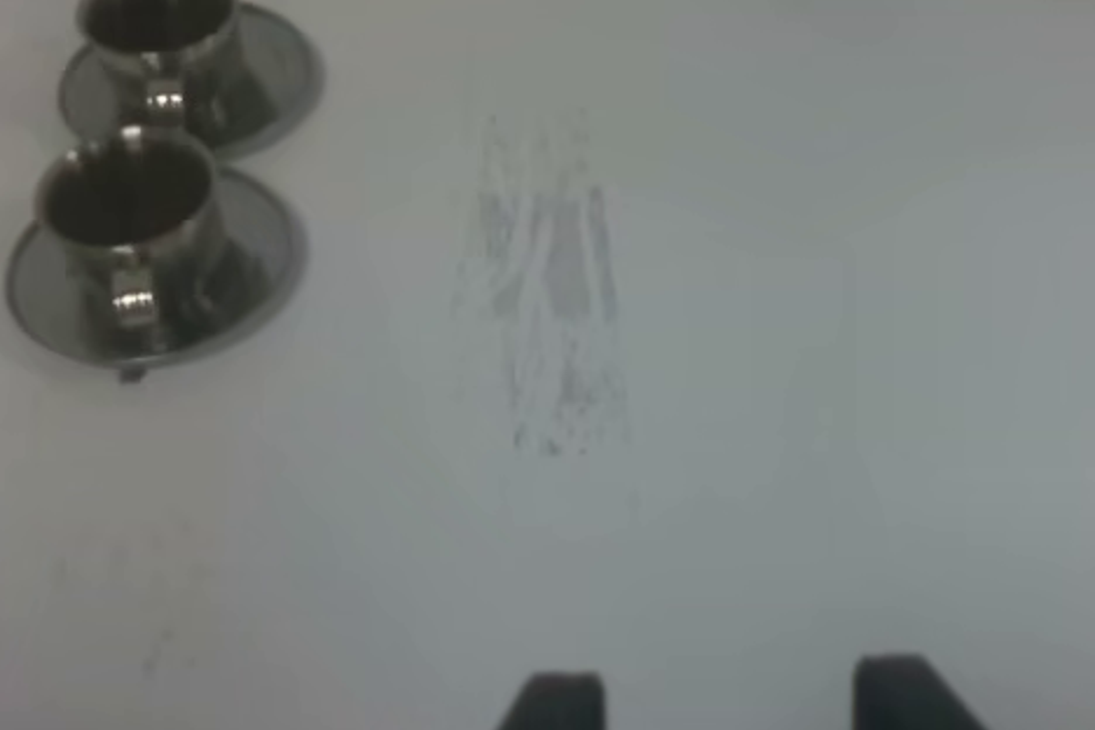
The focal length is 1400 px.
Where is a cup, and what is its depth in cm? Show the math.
Location: (132, 211)
Endpoints: (99, 140), (199, 331)
Size in pixels = √((199 - 99)² + (331 - 140)²) = 216 px
Actual size ≈ 7.1 cm
Depth = focal length · actual size / size in pixels = 1400 · 7.1 / 216 = 46.0 cm
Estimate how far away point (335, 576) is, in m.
0.413
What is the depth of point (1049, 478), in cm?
44.1
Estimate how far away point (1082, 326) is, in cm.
48.2
